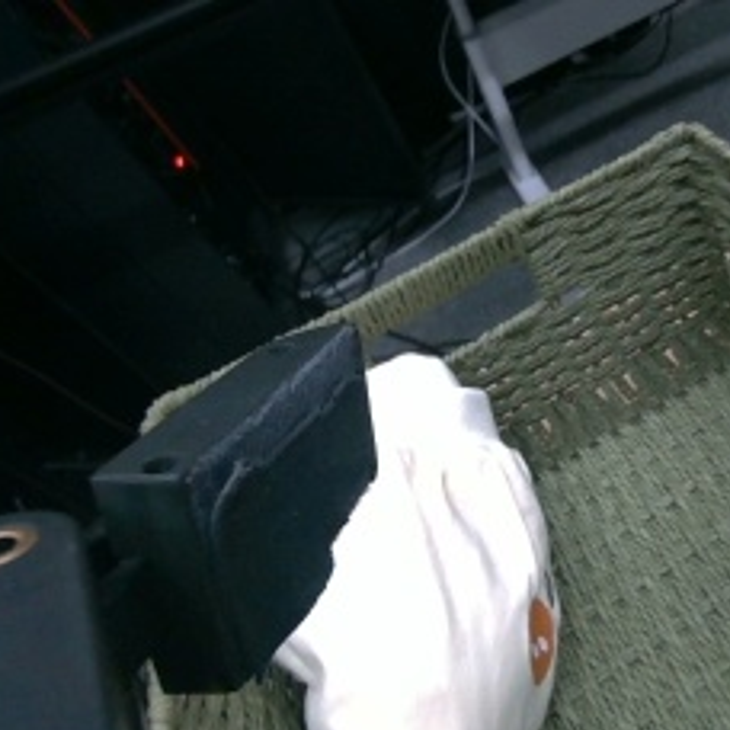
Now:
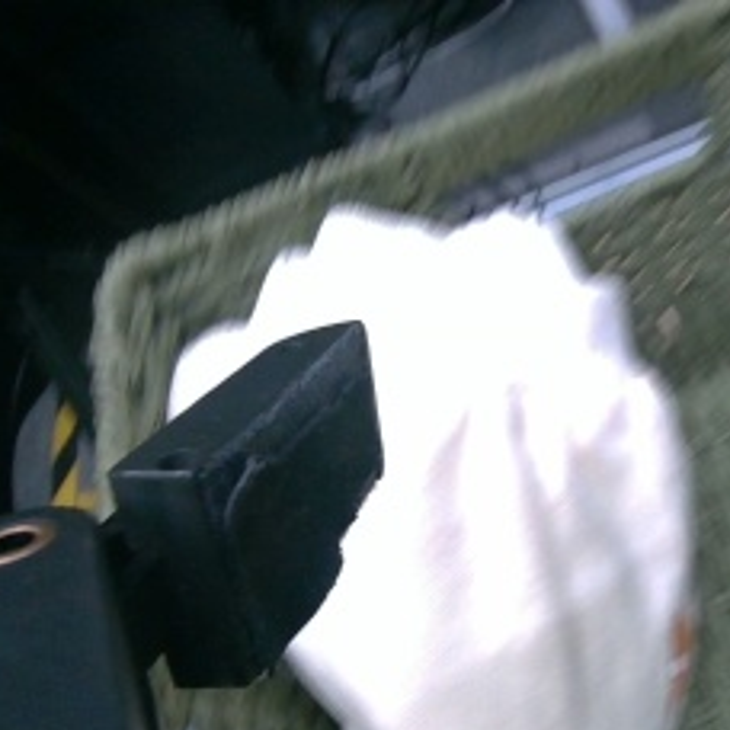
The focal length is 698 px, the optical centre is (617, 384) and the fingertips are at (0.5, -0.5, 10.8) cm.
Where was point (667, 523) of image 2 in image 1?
[526, 539]
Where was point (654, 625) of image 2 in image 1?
[513, 602]
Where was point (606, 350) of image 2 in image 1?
[478, 430]
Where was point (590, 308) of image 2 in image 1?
[462, 401]
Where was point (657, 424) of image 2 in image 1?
[516, 474]
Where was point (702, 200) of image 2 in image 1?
[549, 333]
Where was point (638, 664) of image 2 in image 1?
[499, 622]
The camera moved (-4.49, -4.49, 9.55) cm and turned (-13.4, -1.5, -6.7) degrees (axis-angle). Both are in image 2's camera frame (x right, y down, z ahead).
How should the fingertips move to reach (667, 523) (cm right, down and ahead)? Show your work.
In image 1: (526, 539)
Lens distortion: small
Corrected for the turn = (526, 539) rotated by (13.4, 1.5, 6.7) degrees = (539, 363)
Shift in y = 363 - 523 = -160 px
Pixels from centre = 363 - 384 = -21 px
Depth = (focal length * move down - pixels from centre * move ahead) / shift = (698 * (-4.49) - (-21) * 9.55) / (-160) = (-3134.02 - (-200.55)) / (-160) = -2933.47 / (-160) = 18.3 cm
Right of the camera = (x - centre x) * depth / focal length = (667 - 617) * 18.3 / 698 = 1.3 cm
Down from the camera = (y - centre y) * depth / focal length = (523 - 384) * 18.3 / 698 = 3.6 cm
Offset = (right, down, depth) - fingertips = (1.3, 3.6, 18.3) - (0.5, -0.5, 10.8) = (0.8, 4.1, 7.5) cm
Is that point where the fingertips would close? no
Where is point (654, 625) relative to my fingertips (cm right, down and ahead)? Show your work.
In image 1: (513, 602)
Lens distortion: small
Corrected for the turn = (513, 602) rotated by (13.4, 1.5, 6.7) degrees = (521, 420)
Shift in y = 420 - 625 = -205 px
Pixels from centre = 420 - 384 = 36 px
Depth = (focal length * move down - pixels from centre * move ahead) / shift = (698 * (-4.49) - 36 * 9.55) / (-205) = (-3134.02 - 343.8) / (-205) = -3477.82 / (-205) = 17.0 cm
Right of the camera = (x - centre x) * depth / focal length = (654 - 617) * 17.0 / 698 = 0.9 cm
Down from the camera = (y - centre y) * depth / focal length = (625 - 384) * 17.0 / 698 = 5.9 cm
Offset = (right, down, depth) - fingertips = (0.9, 5.9, 17.0) - (0.5, -0.5, 10.8) = (0.4, 6.4, 6.2) cm
Is that point where the fingertips would close? no
